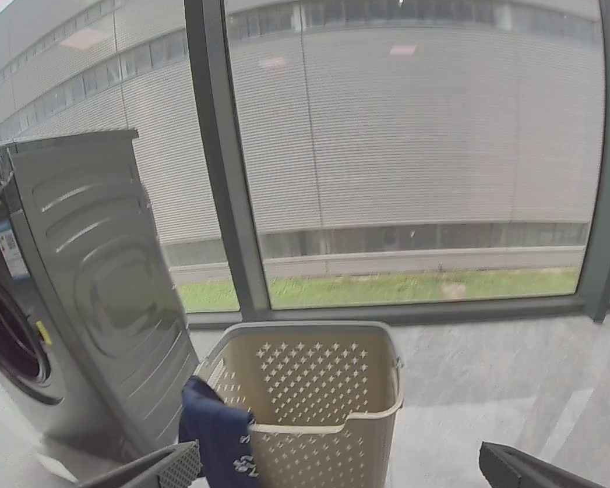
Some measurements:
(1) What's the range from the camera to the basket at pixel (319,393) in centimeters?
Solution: 68.9
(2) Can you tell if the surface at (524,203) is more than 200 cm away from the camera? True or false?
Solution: False
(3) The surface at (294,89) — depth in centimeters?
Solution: 101.1
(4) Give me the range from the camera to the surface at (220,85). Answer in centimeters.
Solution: 95.8
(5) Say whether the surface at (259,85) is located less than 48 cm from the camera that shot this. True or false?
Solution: False
